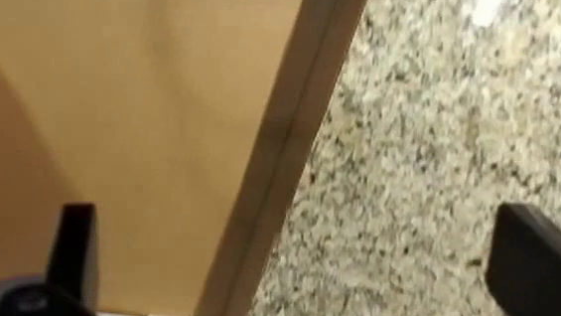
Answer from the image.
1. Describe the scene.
A flat brown object that looks like cardboard, with a darker raised edge, fills the left side of the view. To its right is a speckled stone surface in beige, grey and black. Dark gripper fingers show at the lower left and right edges, and the image is somewhat blurry.
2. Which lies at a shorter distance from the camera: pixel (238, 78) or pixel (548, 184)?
pixel (238, 78)
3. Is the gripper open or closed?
Open
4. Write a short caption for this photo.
A gripper's view of a brown, cardboard-like object on a speckled stone surface.
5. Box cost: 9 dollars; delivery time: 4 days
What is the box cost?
9 dollars
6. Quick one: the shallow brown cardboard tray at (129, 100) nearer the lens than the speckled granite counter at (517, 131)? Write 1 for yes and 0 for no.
1
